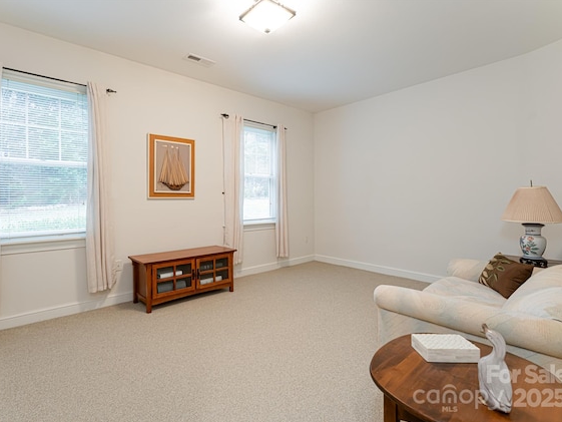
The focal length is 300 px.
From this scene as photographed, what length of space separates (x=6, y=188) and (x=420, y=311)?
3503 mm

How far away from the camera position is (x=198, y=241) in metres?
4.05

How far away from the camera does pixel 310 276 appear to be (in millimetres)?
4571

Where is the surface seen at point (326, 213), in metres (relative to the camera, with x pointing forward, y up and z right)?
(5.51, -0.04, 0.81)

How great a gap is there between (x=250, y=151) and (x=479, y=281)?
11.1 ft

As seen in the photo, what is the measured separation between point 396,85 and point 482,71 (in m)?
0.99

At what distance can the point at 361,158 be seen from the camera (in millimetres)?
4963

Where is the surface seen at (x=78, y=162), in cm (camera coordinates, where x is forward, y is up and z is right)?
(305, 50, -211)

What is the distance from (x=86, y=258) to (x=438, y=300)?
3.18 metres

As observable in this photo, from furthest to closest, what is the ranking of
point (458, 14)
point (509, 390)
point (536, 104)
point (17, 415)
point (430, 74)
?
point (430, 74)
point (536, 104)
point (458, 14)
point (17, 415)
point (509, 390)

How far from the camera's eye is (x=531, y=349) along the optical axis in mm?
1315

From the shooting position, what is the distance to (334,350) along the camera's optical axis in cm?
235

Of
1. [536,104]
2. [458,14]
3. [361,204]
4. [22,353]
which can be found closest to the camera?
[22,353]

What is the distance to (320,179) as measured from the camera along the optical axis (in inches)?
220

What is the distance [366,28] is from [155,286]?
3273mm

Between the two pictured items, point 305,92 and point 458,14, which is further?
point 305,92

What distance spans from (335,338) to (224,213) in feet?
7.86

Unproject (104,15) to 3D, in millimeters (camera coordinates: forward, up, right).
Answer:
(2550, 1702, -1538)

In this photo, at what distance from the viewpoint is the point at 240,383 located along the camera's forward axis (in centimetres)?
191

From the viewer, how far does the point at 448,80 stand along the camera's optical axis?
13.1 ft

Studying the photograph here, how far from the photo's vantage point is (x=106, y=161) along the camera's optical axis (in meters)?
3.12

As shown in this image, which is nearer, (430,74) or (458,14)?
(458,14)

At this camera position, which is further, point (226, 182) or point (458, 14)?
point (226, 182)
